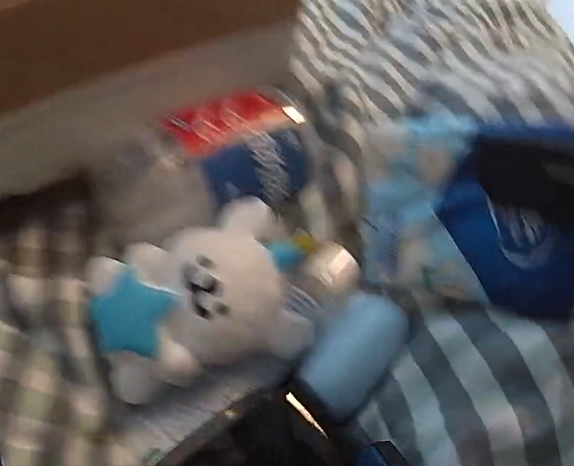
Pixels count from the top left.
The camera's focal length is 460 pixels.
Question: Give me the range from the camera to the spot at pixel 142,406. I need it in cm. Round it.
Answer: 13

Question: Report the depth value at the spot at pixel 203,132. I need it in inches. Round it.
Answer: 7

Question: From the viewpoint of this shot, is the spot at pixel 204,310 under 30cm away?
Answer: Yes

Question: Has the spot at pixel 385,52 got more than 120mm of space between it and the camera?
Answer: Yes

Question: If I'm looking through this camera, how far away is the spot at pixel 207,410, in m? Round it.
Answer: 0.14

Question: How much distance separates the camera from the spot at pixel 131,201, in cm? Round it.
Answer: 15

